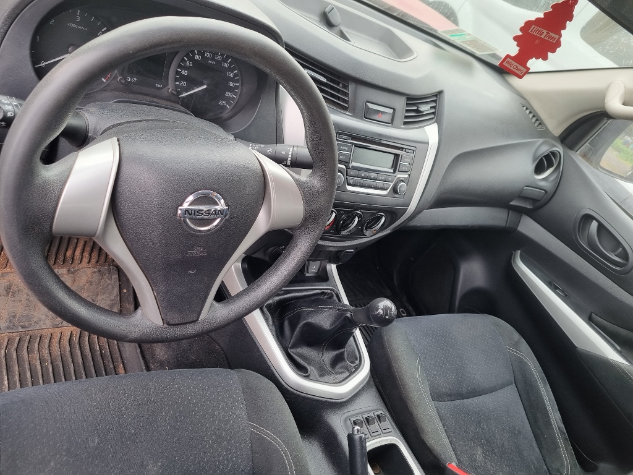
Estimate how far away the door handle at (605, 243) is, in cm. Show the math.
Opposite edges: (588, 229), (626, 264)
Physical span ~ 12.4 cm
Span in the image = sqrt((626 - 588)**2 + (264 - 229)**2) = 52 px
Focal length ~ 480 px
Distance from the camera = focal length * physical span / span in the image = 480 * 12.4 / 52 = 114.5 cm
